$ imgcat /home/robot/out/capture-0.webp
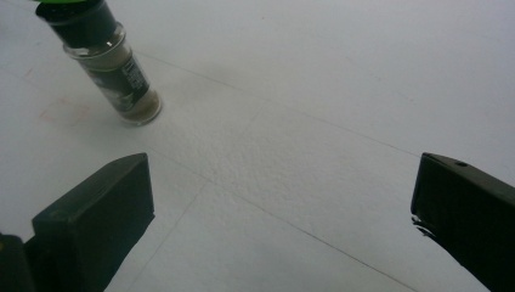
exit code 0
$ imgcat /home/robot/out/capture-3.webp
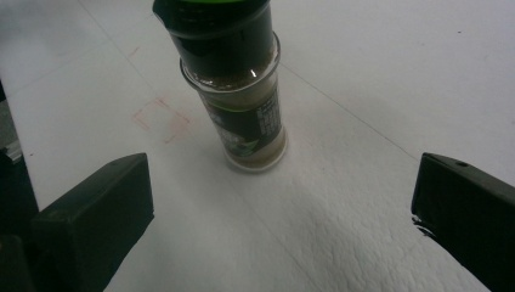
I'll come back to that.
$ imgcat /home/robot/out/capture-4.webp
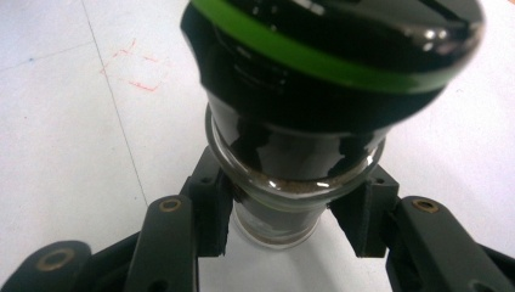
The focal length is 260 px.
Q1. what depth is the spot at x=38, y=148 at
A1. Somewhere near 14.6 cm.

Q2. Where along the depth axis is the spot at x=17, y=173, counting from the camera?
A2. 13.9 cm from the camera.

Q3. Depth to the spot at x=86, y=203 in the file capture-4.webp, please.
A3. It's 13.1 cm away.

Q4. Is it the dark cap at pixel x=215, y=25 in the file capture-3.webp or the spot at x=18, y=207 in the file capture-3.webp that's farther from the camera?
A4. The spot at x=18, y=207 in the file capture-3.webp is more distant.

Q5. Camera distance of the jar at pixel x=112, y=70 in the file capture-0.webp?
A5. 18.8 cm, roughly.

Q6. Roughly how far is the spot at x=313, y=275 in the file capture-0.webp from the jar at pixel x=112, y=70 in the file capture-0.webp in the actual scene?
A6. Straight line: 19.4 cm.

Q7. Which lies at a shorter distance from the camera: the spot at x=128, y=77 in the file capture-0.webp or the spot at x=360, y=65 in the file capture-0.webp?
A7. The spot at x=128, y=77 in the file capture-0.webp.

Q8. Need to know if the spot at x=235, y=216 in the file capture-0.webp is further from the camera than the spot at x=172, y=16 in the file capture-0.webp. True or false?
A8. False.

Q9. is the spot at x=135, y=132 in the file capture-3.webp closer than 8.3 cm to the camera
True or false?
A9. False.

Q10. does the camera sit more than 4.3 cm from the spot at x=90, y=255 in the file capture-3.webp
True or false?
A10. True.

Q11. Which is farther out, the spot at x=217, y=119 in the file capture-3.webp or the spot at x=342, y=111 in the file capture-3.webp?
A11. The spot at x=342, y=111 in the file capture-3.webp is further.

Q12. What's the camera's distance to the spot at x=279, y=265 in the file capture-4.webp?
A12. 11.7 cm.

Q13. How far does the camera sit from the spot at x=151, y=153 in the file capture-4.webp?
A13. The spot at x=151, y=153 in the file capture-4.webp sits about 14.4 cm away.

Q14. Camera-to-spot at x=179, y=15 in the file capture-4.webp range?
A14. The camera is 19.9 cm from the spot at x=179, y=15 in the file capture-4.webp.

